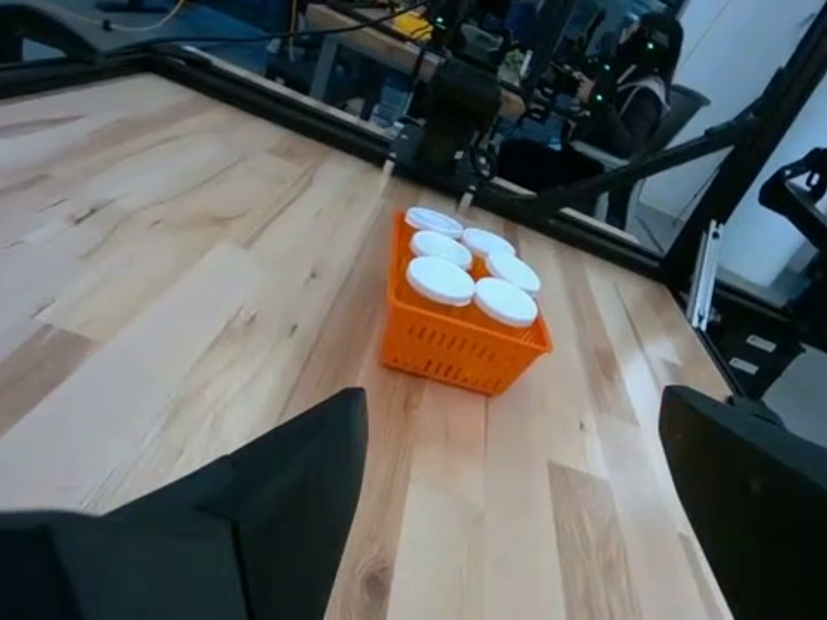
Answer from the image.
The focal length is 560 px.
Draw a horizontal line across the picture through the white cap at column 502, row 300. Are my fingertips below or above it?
Below
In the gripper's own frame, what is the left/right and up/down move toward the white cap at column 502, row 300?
0.010 metres right / 0.060 metres down
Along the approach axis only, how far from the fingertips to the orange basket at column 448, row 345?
Around 0.232 metres
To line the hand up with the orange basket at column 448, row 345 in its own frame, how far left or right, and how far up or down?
0.024 metres left / 0.084 metres down
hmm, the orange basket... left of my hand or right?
Left
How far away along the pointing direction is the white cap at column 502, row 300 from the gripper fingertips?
Around 0.253 metres
